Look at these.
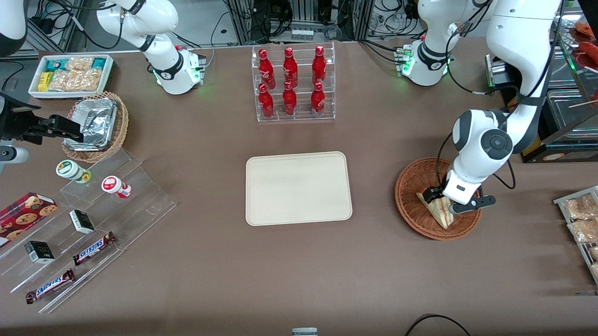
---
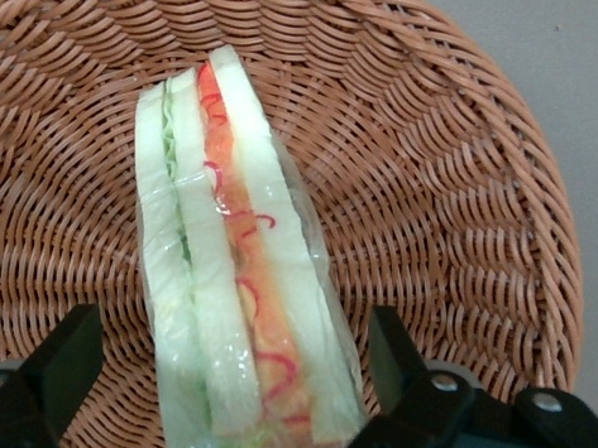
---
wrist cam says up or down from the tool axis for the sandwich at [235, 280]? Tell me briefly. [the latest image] Up, toward the sandwich at [235, 280].
